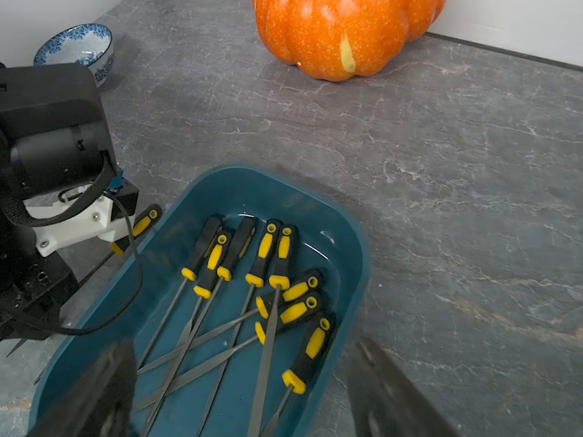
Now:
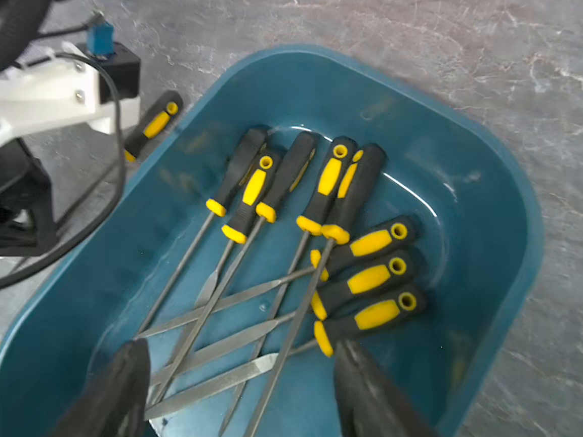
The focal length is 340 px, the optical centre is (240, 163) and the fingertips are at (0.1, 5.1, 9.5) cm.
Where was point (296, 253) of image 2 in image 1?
[246, 300]
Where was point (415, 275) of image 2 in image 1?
[323, 306]
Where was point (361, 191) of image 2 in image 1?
[287, 254]
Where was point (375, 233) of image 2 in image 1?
[298, 285]
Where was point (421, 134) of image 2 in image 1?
[319, 215]
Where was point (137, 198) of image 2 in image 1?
[131, 273]
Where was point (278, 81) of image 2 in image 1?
[227, 185]
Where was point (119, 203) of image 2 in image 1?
[118, 278]
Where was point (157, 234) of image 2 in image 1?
[147, 298]
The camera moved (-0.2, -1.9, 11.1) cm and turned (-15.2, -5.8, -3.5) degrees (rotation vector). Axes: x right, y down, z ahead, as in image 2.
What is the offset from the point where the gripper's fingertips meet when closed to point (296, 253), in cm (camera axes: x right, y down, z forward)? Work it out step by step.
Match in image 1: (246, 300)
Lens distortion: small, but non-square pixels can throw off triangulation
Estimated depth ≈ 20.8 cm
Right of the camera ≈ 3.4 cm
Down from the camera ≈ 5.1 cm
From the fingertips = (right, down, depth) - fingertips = (3.4, 5.1, 20.8) - (0.1, 5.1, 9.5) = (3.3, 0.0, 11.3) cm
If I closed now, would that point be between the fingertips? no
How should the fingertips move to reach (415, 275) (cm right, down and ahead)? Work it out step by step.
Match in image 1: (323, 306)
Lens distortion: small
Corrected for the turn = (323, 306) rotated by (15.2, 5.8, 3.5) degrees = (347, 216)
Disparity in x = 347 - 415 = -68 px
Pixels from centre = 347 - 240 = 107 px
Depth = (focal length · move right - pixels from centre · move ahead) / disparity = (340 · (-0.2) - 107 · 11.1) / (-68) = (-68 - 1187.7) / (-68) = -1255.7 / (-68) = 18.5 cm
Right of the camera ≈ 9.5 cm
Down from the camera ≈ 5.7 cm
From the fingertips = (right, down, depth) - fingertips = (9.5, 5.7, 18.5) - (0.1, 5.1, 9.5) = (9.4, 0.6, 9.0) cm
If I closed now, would that point be between the fingertips? no
